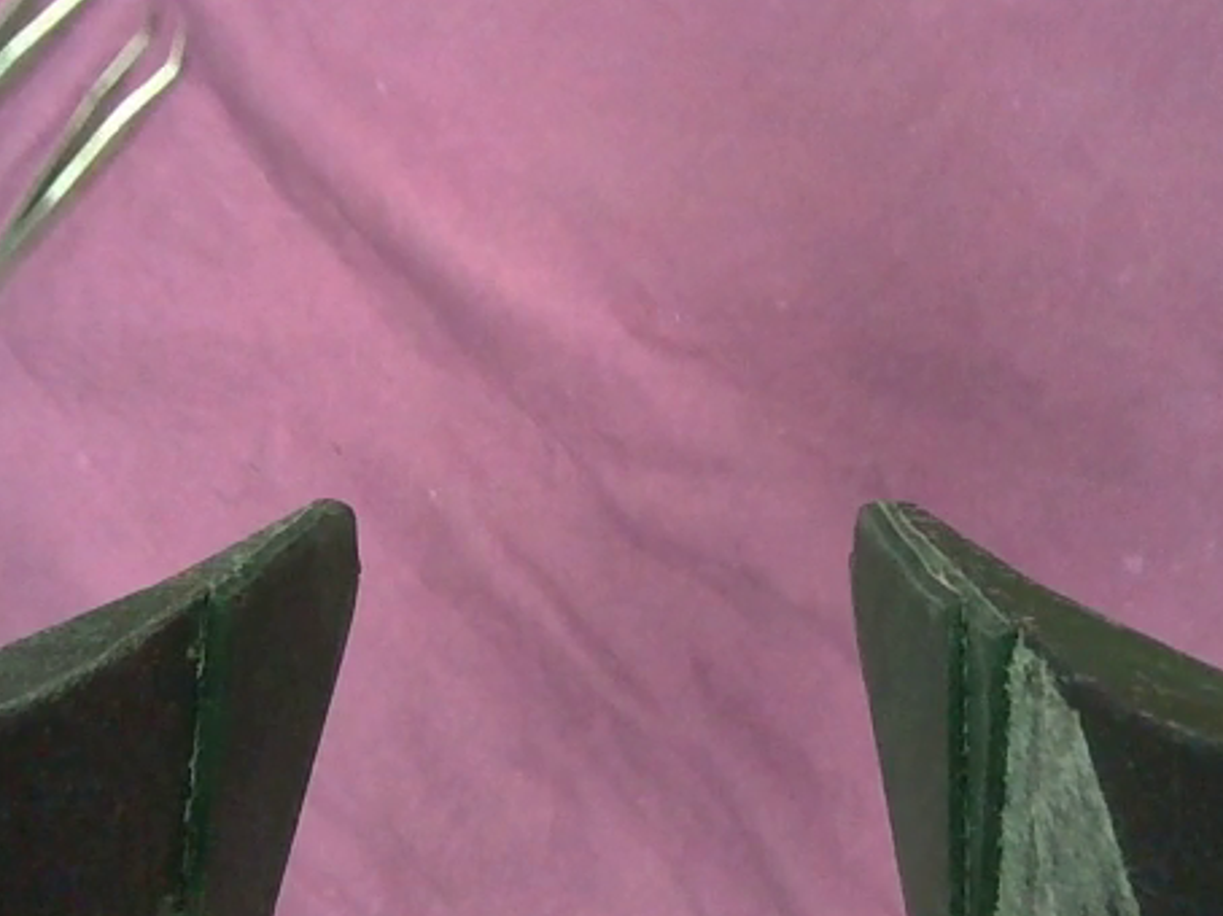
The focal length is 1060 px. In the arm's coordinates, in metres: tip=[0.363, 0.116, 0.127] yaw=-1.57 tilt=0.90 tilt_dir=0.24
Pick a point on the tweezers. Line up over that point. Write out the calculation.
Tweezers: pixel (20, 33)
Going straight down, the gripper lands at: (741, 466)
Offset right in the image: about -0.209 m
Offset up in the image: about 0.119 m
Image right, in the arm's axes = (cos(yaw), sin(yaw)) = (cos(-1.57), sin(-1.57)) = (0.001, -1.000)
Image up, in the arm's axes = (-sin(yaw), cos(yaw)) = (1.000, 0.001)
Move = offset right * image right + offset up * image up = -0.209 * (0.001, -1.000) + 0.119 * (1.000, 0.001) = (0.119, 0.209) m
Target = tip + move = (0.363, 0.116) + (0.119, 0.209) = (0.482, 0.325) m
Distance to move = sqrt(0.119^2 + 0.209^2) = 0.241 m
Lined up before moving (within 0.02 m)? 0.241 >= 0.02, so no
